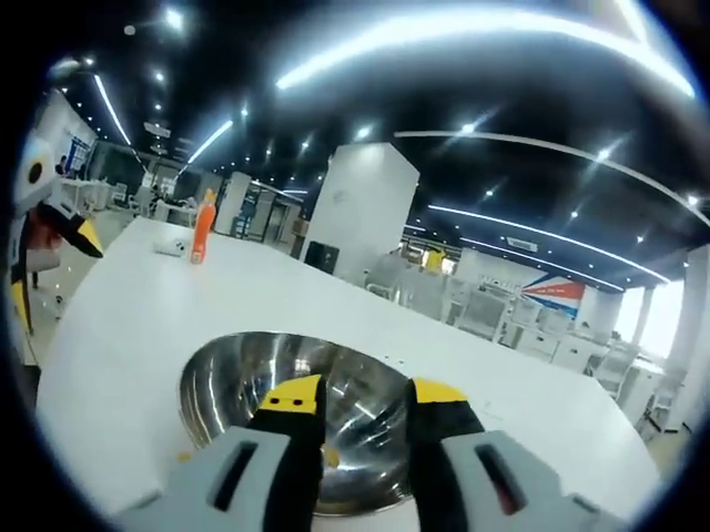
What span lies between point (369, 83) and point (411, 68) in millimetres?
588

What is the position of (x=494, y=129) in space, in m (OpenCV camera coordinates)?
(1.575, -1.697, 2.186)

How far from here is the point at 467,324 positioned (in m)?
2.091

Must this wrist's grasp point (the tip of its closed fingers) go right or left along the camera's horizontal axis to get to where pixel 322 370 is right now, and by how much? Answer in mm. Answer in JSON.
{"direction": "left", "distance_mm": 54}

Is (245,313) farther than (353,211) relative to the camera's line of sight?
No

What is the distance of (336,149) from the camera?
3569mm

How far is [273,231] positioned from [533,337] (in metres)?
5.600

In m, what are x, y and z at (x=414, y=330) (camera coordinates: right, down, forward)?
(0.158, 0.206, 0.731)

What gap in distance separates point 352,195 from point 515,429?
3238 mm

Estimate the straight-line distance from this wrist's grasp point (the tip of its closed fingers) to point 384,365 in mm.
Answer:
116

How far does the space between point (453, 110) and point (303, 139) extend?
2.795 m

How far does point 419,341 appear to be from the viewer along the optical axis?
0.640 metres

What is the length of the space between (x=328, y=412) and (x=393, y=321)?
60.9 cm

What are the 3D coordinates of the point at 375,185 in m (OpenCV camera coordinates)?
(0.138, -1.128, 3.094)

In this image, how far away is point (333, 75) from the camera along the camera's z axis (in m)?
2.112

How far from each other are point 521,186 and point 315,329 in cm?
407.5

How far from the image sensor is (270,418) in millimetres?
64

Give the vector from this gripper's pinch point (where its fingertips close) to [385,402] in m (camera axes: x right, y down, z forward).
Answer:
(0.006, 0.063, 0.052)

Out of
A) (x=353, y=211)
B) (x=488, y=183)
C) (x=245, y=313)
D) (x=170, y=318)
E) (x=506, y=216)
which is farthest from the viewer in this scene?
(x=506, y=216)

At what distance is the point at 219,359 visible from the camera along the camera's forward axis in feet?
0.505

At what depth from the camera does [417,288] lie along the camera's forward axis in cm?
226.3

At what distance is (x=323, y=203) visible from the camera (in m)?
3.461

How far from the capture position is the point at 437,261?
98.93 inches

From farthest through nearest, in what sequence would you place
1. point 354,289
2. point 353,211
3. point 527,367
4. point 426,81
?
1. point 353,211
2. point 426,81
3. point 354,289
4. point 527,367

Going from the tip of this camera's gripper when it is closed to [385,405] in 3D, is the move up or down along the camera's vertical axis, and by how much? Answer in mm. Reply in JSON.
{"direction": "down", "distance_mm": 64}

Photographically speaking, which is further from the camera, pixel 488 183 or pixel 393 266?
pixel 488 183

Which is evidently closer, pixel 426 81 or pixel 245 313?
pixel 245 313
